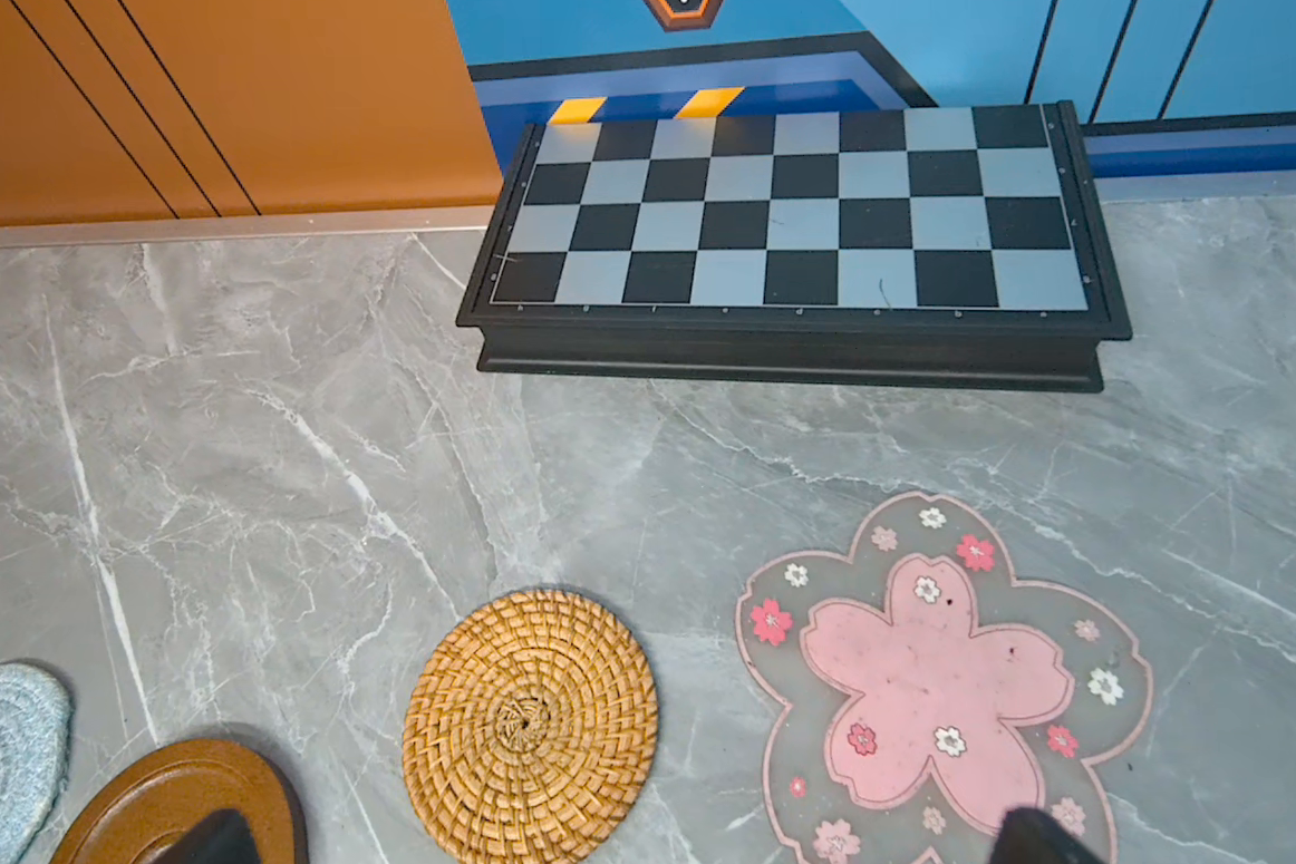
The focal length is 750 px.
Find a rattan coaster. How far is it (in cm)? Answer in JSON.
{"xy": [531, 705], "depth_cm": 31.4}
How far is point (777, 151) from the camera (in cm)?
42.7
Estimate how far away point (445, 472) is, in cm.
39.1
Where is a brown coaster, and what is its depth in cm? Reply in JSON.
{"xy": [196, 779], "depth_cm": 31.6}
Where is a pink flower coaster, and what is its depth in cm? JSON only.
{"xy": [955, 681], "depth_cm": 29.6}
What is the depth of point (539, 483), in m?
0.378
